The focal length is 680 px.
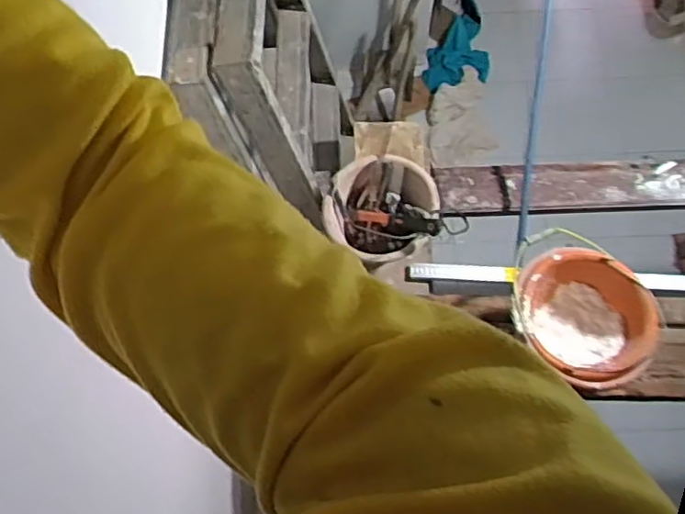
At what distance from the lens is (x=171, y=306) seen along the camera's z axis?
0.250 m

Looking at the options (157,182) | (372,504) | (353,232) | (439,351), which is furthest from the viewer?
(353,232)

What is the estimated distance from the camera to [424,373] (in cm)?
22.6

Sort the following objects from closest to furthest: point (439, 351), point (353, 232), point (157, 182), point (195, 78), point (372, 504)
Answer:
point (372, 504)
point (439, 351)
point (157, 182)
point (195, 78)
point (353, 232)

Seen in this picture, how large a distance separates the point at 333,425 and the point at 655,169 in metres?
1.696

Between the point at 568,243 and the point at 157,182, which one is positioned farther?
the point at 568,243

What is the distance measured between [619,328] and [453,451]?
1372 mm

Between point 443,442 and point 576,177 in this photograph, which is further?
point 576,177

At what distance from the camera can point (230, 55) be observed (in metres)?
1.175

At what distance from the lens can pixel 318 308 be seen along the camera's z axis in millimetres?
243

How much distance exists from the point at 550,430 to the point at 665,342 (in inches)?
51.13

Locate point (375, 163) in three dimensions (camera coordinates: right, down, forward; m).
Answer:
(0.073, -0.210, 1.525)

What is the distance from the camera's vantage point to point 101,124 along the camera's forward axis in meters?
0.269

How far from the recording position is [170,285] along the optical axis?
0.822 ft

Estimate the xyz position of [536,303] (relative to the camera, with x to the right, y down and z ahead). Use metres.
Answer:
(0.427, 0.102, 1.489)

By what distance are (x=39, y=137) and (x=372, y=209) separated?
51.84 inches

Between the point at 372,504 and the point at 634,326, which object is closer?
the point at 372,504

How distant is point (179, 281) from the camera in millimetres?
251

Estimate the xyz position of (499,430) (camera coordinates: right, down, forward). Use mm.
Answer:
(50, 55, 215)

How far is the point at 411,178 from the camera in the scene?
1.535 m

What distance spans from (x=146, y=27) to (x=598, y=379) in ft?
3.318

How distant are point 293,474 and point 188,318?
0.222ft

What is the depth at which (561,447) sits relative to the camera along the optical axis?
0.213m
